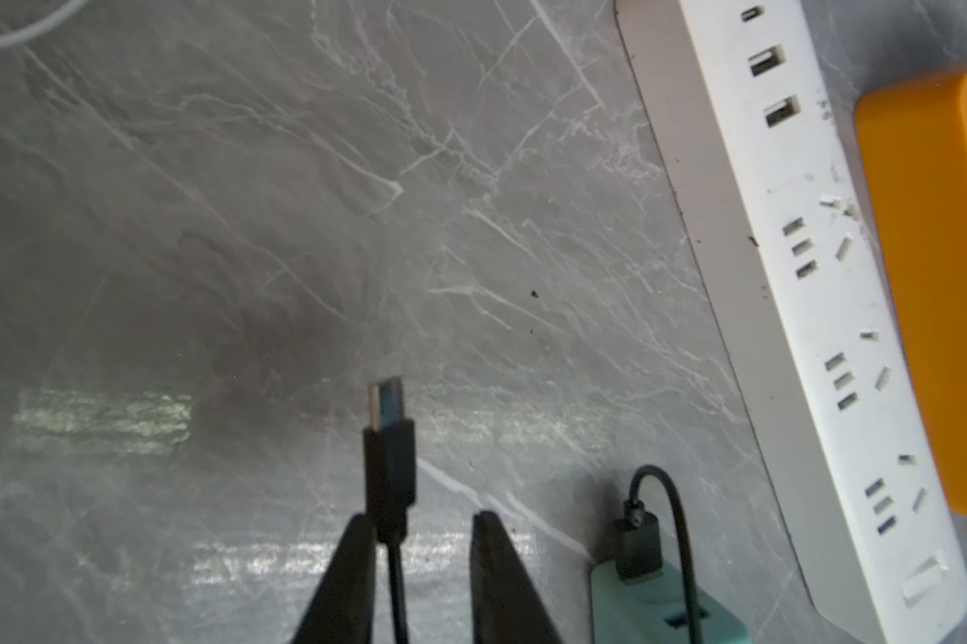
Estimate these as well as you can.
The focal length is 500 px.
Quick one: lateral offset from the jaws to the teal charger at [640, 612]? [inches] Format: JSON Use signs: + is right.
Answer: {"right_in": 2.3}
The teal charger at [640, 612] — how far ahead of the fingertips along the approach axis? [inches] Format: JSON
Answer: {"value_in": 0.8}
